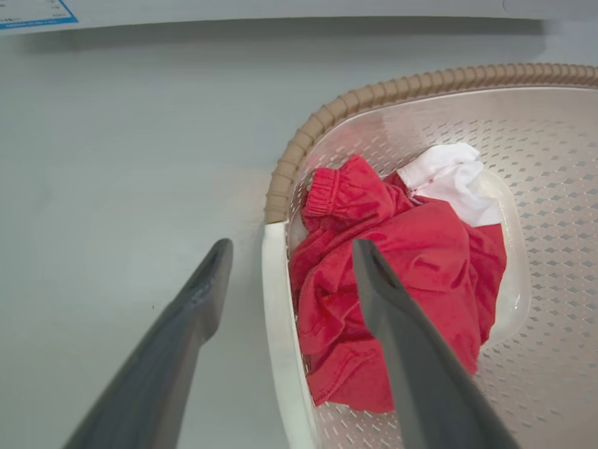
The distance from the camera to the surface at column 86, row 252 is 0.24 m.
The surface at column 509, row 112 is at a depth of 0.22 m.
The distance from the camera to the surface at column 367, row 169 comes out to 0.19 m.
The surface at column 31, row 183 and the surface at column 580, row 399 differ in depth, and the closer of them is the surface at column 580, row 399.
The estimated distance from the surface at column 15, row 332 to the surface at column 367, row 169 is 0.30 m.
A string stretched from the surface at column 549, row 121 to the surface at column 509, row 112 would measure 0.03 m.
Relative to the camera, the surface at column 15, row 332 sits at a depth of 0.22 m.
